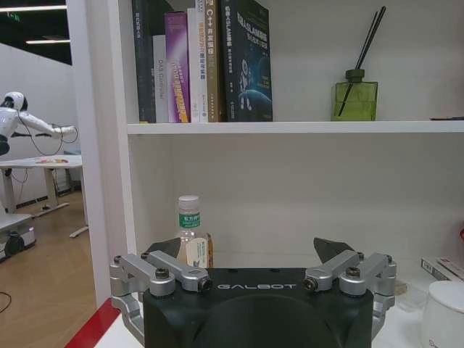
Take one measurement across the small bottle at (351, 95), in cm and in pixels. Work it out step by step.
True size ≈ 9.1 cm
Edges: (334, 94), (376, 97)
Apparent size = √((376 − 334)² + (97 − 94)²) = 42 px
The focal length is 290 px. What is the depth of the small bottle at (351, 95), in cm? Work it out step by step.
Distance from the camera = focal length × true size ÷ apparent size = 290 × 9.1 ÷ 42 = 62.8 cm
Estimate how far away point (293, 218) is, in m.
0.745
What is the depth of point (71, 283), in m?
2.066
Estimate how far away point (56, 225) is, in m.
3.299
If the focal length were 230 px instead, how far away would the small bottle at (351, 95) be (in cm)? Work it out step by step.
Distance from the camera = focal length × true size ÷ apparent size = 230 × 9.1 ÷ 42 = 49.8 cm
